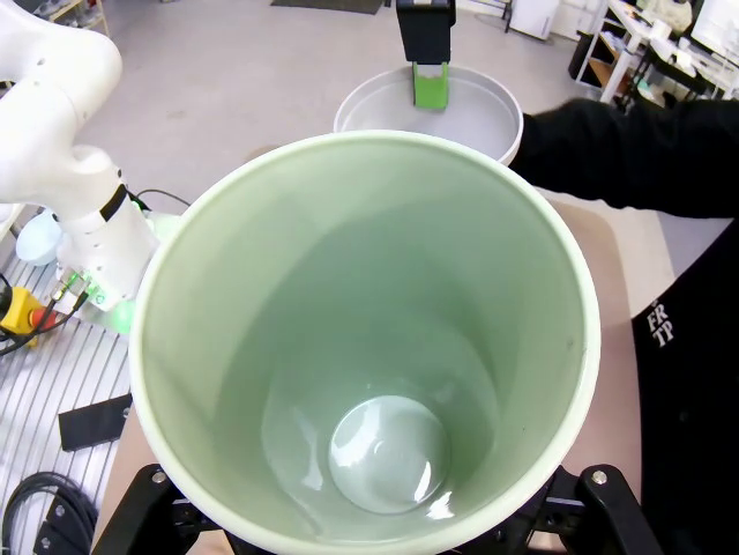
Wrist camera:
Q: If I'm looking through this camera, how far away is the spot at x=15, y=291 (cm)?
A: about 50.6 centimetres
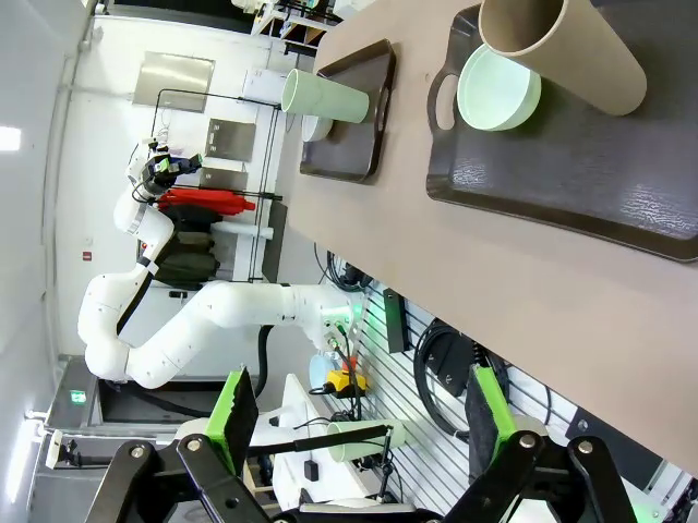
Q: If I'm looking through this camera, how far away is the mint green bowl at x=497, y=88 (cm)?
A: about 38.4 centimetres
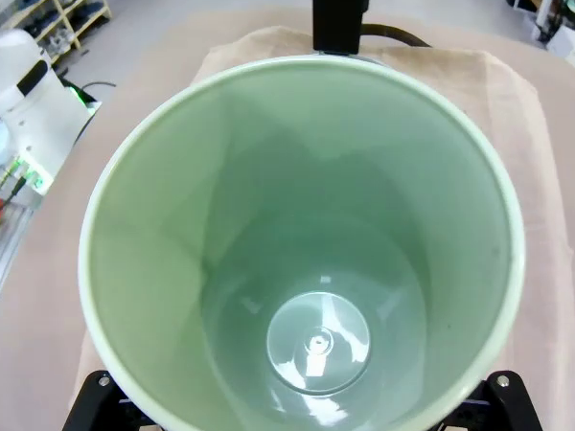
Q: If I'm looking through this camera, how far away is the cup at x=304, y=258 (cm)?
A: about 15.2 centimetres
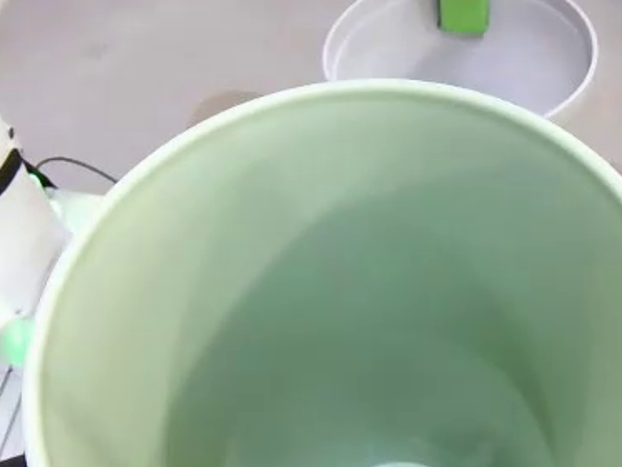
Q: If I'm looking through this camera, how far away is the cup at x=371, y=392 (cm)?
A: about 15.1 centimetres
